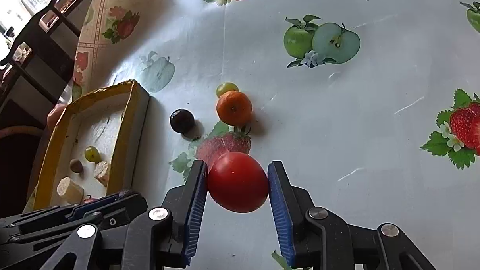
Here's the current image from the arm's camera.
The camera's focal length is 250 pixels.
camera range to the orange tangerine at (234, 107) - 0.24m
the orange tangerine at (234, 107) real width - 0.04m
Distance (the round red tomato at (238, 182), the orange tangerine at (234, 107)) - 0.13m
